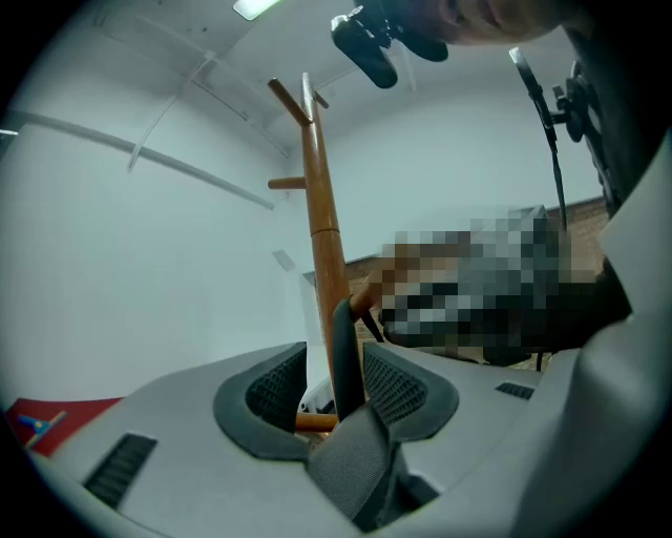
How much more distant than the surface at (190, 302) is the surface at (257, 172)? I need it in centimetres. About 70.8 cm.
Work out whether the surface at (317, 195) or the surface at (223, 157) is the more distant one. The surface at (223, 157).
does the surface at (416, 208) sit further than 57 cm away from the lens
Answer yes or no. Yes.
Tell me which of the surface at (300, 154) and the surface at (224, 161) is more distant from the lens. The surface at (300, 154).
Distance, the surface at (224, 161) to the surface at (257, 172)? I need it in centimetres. About 40.3 cm.
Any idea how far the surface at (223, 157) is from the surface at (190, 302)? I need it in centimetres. About 126.3 cm.
